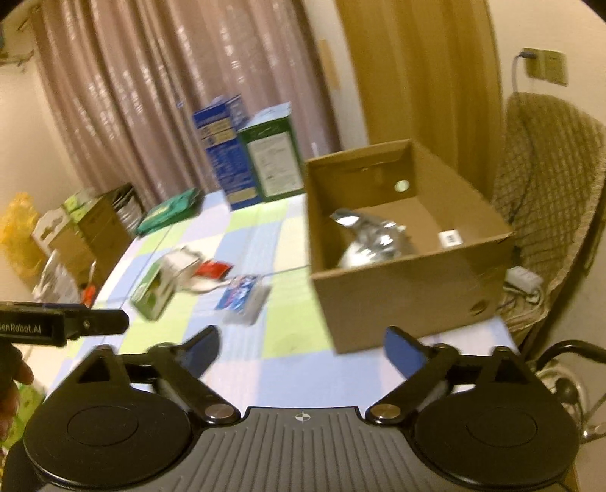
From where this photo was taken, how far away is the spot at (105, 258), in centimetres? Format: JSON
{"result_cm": 120.5}
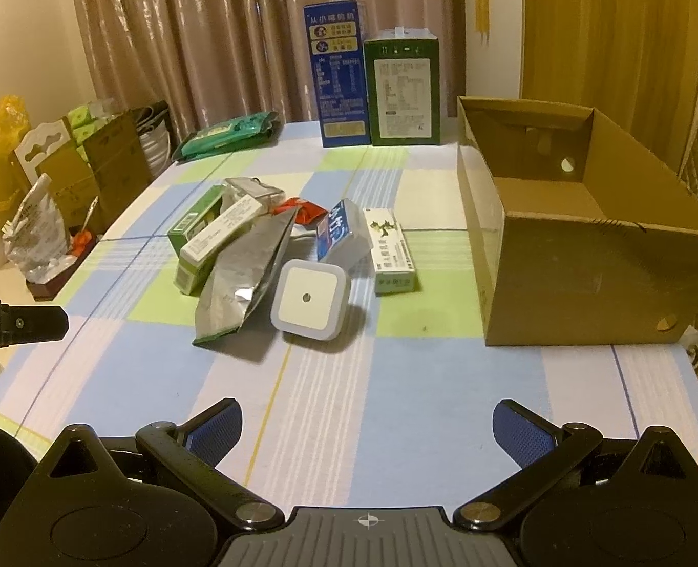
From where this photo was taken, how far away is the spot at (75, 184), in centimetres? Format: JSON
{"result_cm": 106.8}
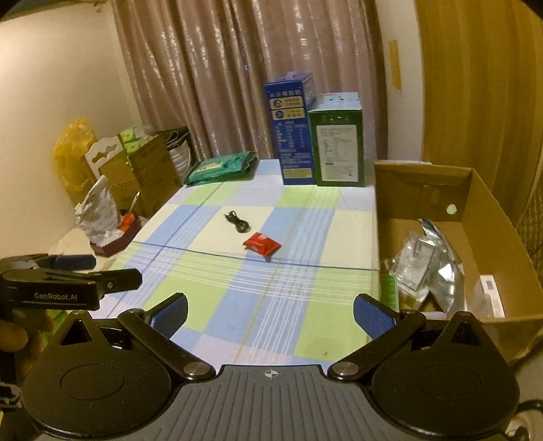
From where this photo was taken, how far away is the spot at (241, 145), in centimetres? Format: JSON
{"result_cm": 170.9}
